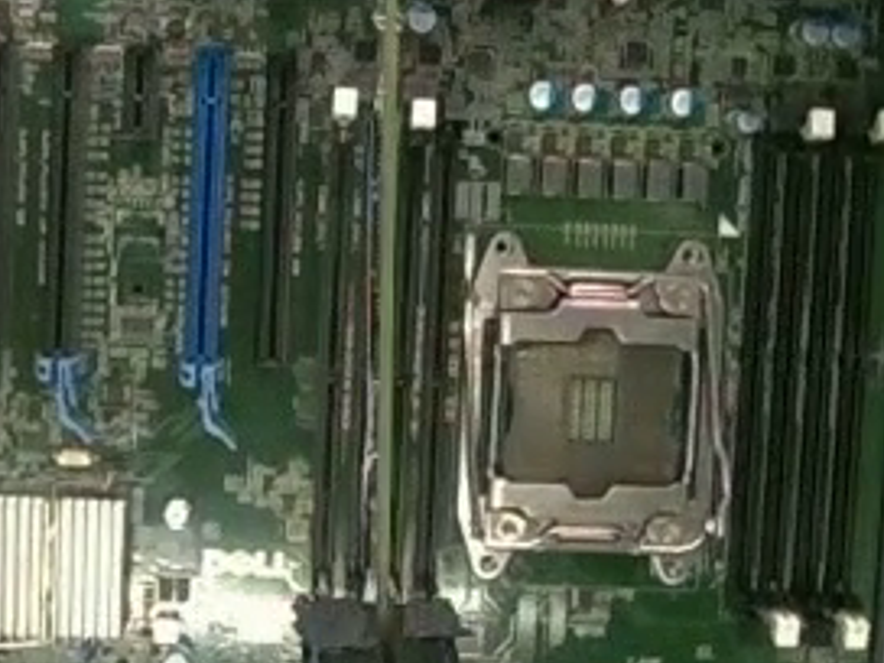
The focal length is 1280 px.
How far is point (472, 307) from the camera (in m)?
0.375
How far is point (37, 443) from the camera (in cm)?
37.7
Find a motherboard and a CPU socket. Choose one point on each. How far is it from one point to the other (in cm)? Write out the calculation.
Motherboard: pixel (427, 242), depth ≈ 37.5 cm
CPU socket: pixel (593, 443), depth ≈ 37.8 cm
Gap in the image plane ≈ 7.7 cm
Depth gap = 37.8 − 37.5 = 0.3 cm
Total distance = √(gap in the image plane² + depth gap²) = √(7.7² + 0.3²) = 7.7 cm
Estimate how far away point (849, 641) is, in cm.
36.8
